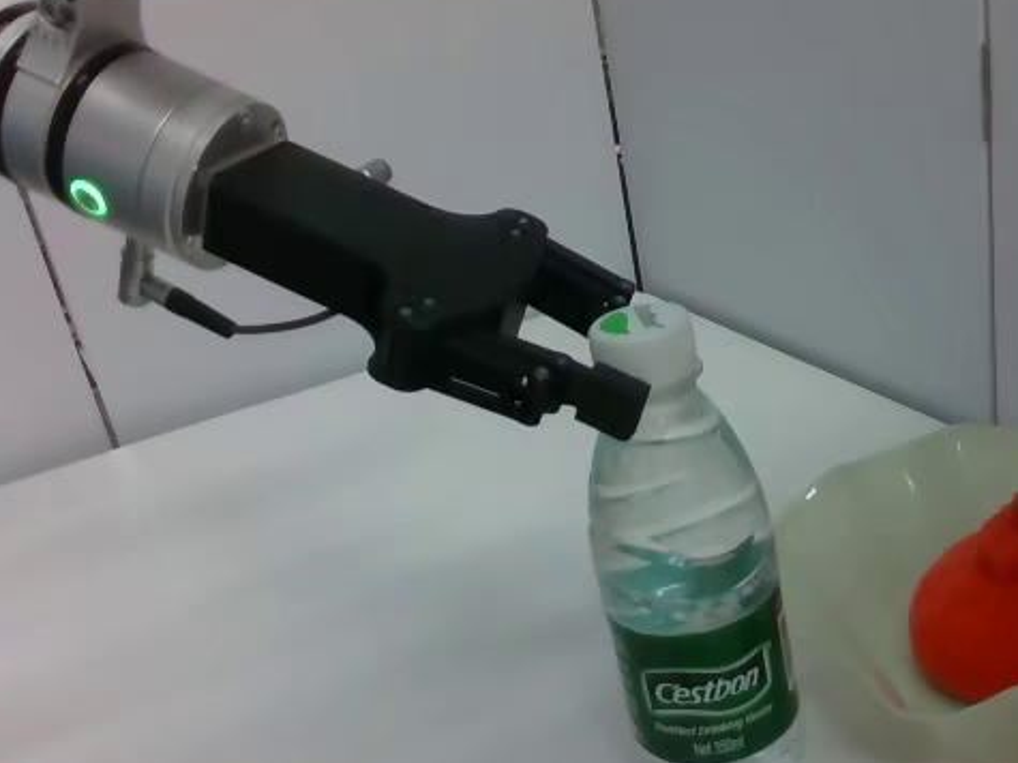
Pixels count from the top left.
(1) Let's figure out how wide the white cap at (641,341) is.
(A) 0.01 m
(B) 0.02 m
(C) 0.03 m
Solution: C
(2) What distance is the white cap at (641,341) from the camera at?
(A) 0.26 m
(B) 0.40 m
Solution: B
